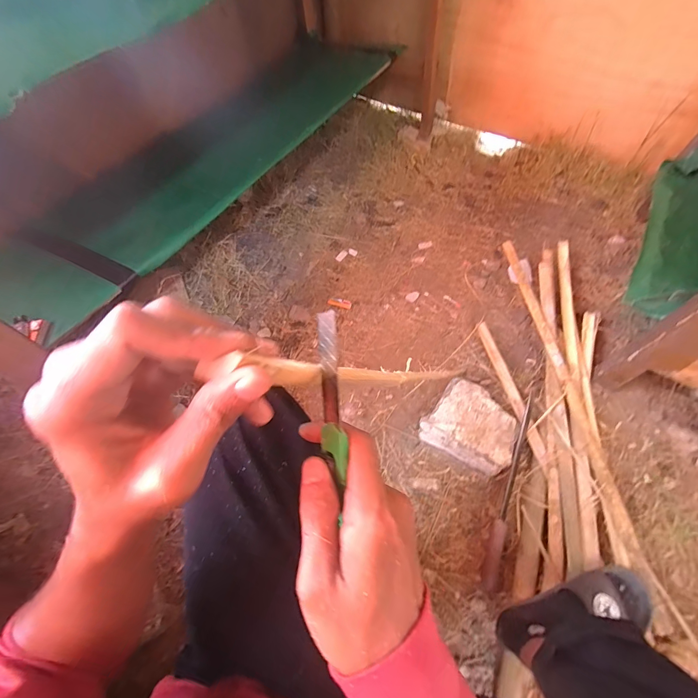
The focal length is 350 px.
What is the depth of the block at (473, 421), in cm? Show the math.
Edges: (421, 418), (509, 466)
Actual span ≈ 23.6 cm
Apparent span = √((509 − 421)² + (466 − 418)²) = 100 px
Depth = focal length × actual span / apparent span = 350 × 23.6 / 100 = 82.6 cm
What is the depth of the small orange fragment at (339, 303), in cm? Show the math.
Edges: (327, 300), (351, 306)
Actual span ≈ 7.7 cm
Apparent span = √((351 − 327)² + (306 − 300)²) = 25 px
Depth = focal length × actual span / apparent span = 350 × 7.7 / 25 = 107.8 cm
